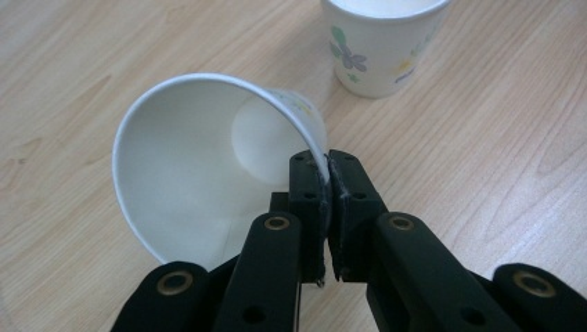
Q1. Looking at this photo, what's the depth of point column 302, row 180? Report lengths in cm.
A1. 9 centimeters.

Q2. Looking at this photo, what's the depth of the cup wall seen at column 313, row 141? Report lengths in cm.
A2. 9 centimeters.

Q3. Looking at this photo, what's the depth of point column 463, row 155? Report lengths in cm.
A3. 18 centimeters.

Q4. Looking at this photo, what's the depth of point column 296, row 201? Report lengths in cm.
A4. 8 centimeters.

